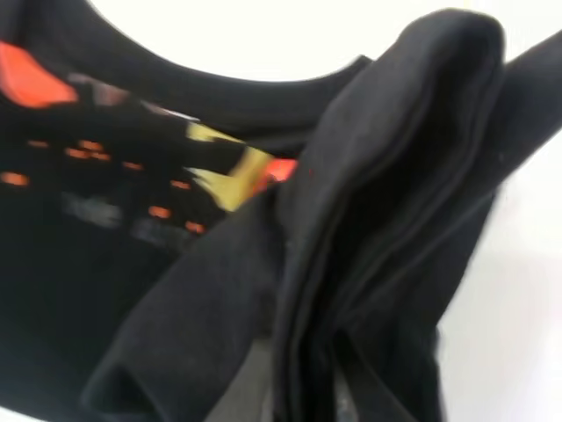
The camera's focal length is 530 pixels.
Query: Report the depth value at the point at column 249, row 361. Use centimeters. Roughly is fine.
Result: About 10 cm
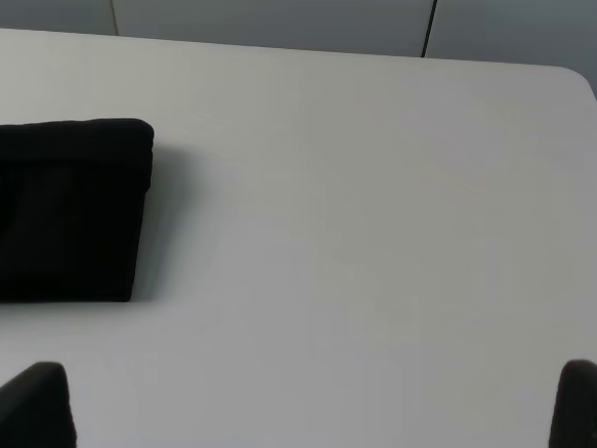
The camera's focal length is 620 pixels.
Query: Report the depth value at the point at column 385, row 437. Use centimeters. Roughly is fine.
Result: About 38 cm
